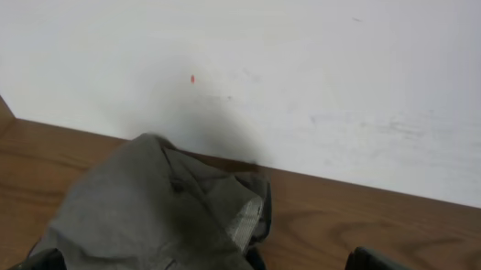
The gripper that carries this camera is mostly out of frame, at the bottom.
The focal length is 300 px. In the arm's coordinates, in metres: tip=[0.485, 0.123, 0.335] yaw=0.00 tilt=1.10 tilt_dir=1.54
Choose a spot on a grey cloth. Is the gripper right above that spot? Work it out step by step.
Grey cloth: at (155, 221)
Spot straight below the gripper: below the image
Error right in the image ≈ -0.049 m
Error up in the image ≈ 0.135 m
Image right, in the arm's axes = (cos(yaw), sin(yaw)) = (cos(0.00), sin(0.00)) = (1.000, 0.000)
Image up, in the arm's axes = (-sin(yaw), cos(yaw)) = (0.000, 1.000)
Move = error right × image right + error up × image up = -0.049 × (1.000, 0.000) + 0.135 × (0.000, 1.000) = (-0.049, 0.135) m
New position = tip + move = (0.485, 0.123) + (-0.049, 0.135) = (0.436, 0.258) m
Length of the move = √((-0.049)² + 0.135²) = 0.144 m
Lined up (within 0.02 m)? 0.144 ≥ 0.02, so no
